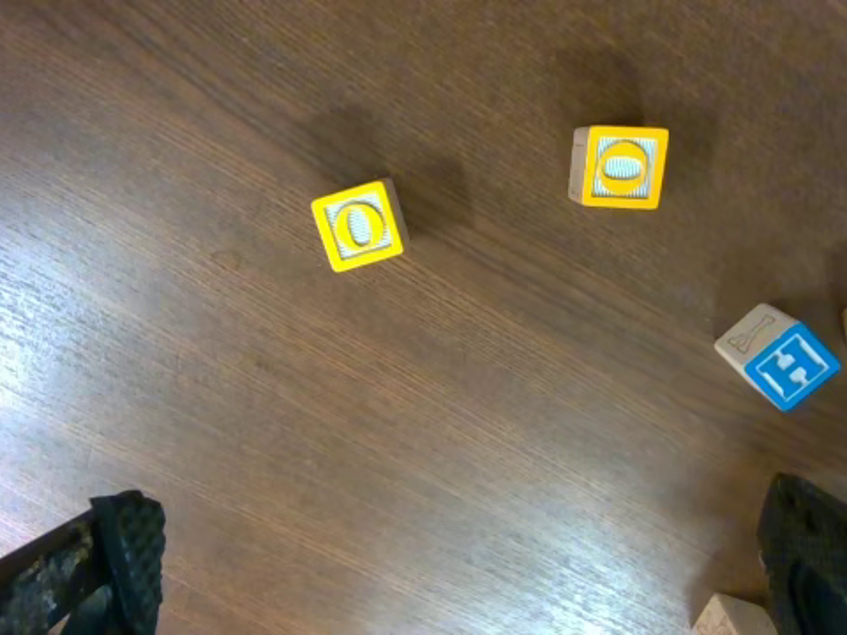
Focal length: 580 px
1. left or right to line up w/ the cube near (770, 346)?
right
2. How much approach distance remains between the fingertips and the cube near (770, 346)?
approximately 139 mm
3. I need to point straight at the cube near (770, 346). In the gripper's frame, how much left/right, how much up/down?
137 mm right, 43 mm down
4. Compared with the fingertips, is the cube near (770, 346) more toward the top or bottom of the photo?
top
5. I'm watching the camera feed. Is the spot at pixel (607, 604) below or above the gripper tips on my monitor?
below
